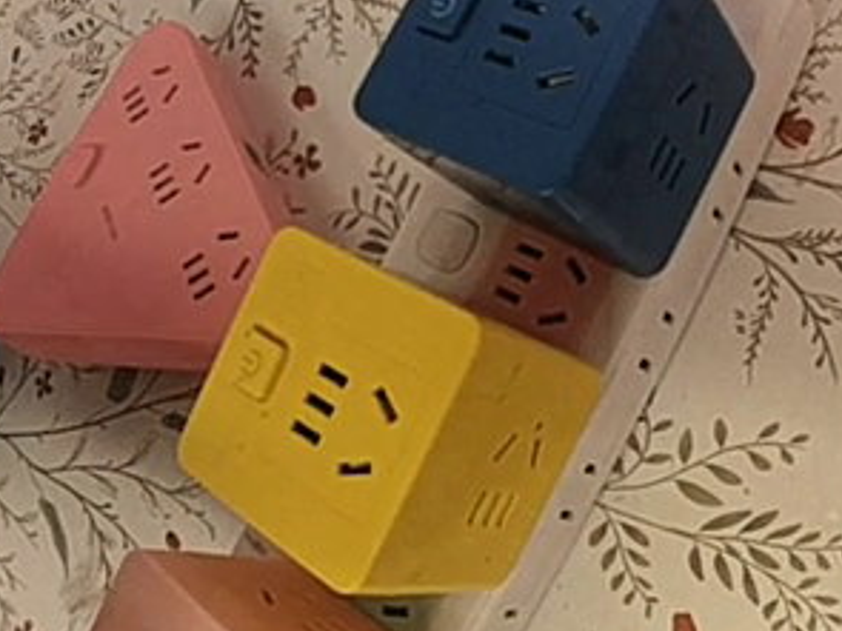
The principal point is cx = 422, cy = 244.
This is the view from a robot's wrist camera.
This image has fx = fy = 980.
Q1. Compute the position of the blue plug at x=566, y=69 relative to the camera in mm. Axis convention: x right, y down, z forward.
A1. (28, -33, 185)

